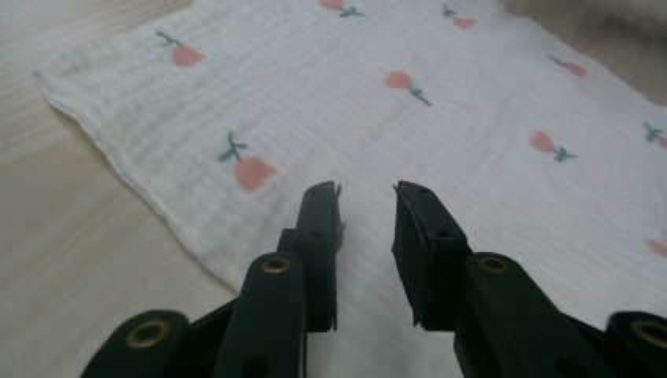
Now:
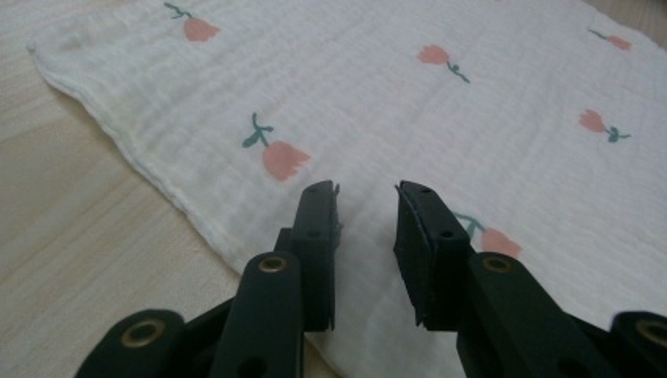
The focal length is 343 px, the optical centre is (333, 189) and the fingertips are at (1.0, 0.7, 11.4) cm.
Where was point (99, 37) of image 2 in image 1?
[97, 62]
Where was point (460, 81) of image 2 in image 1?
[421, 104]
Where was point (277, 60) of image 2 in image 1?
[255, 84]
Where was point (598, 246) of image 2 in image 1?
[534, 256]
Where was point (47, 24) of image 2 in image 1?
[51, 52]
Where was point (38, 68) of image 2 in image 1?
[42, 92]
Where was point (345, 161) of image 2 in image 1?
[309, 175]
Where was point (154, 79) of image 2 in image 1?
[143, 101]
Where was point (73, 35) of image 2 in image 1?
[74, 61]
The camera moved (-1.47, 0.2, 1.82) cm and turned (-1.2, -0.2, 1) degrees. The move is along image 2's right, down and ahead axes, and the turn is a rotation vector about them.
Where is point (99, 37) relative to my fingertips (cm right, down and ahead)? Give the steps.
Same point in image 1: (97, 62)
Lens distortion: small
Without the rotation = (97, 62) rotated by (1.2, 0.2, -1) degrees = (95, 58)
Disparity in y = 58 - 37 = 21 px
Pixels from centre = 58 - 189 = -131 px
Depth = (focal length · move down - pixels from centre · move ahead) / disparity = (343 · 0.2 - (-131) · 1.82) / 21 = (68.6 - (-238.42)) / 21 = 307.02 / 21 = 14.6 cm
Right of the camera ≈ -10.1 cm
Down from the camera ≈ -6.6 cm
Offset = (right, down, depth) - fingertips = (-10.1, -6.6, 14.6) - (1.0, 0.7, 11.4) = (-11.1, -7.3, 3.2) cm
Is that point where the fingertips would close? no
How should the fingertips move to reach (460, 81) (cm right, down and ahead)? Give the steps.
Same point in image 1: (421, 104)
Lens distortion: small
Without the rotation = (421, 104) rotated by (1.2, 0.2, -1) degrees = (421, 95)
Disparity in x = 421 - 460 = -39 px
Pixels from centre = 421 - 333 = 88 px
Depth = (focal length · move right - pixels from centre · move ahead) / disparity = (343 · (-1.47) - 88 · 1.82) / (-39) = (-504.21 - 160.16) / (-39) = -664.37 / (-39) = 17.0 cm
Right of the camera = (x - centre x) · depth / focal length = (460 - 333) · 17.0 / 343 = 6.3 cm
Down from the camera = (y - centre y) · depth / focal length = (81 - 189) · 17.0 / 343 = -5.4 cm
Offset = (right, down, depth) - fingertips = (6.3, -5.4, 17.0) - (1.0, 0.7, 11.4) = (5.3, -6.1, 5.6) cm
Is that point where the fingertips would close? no
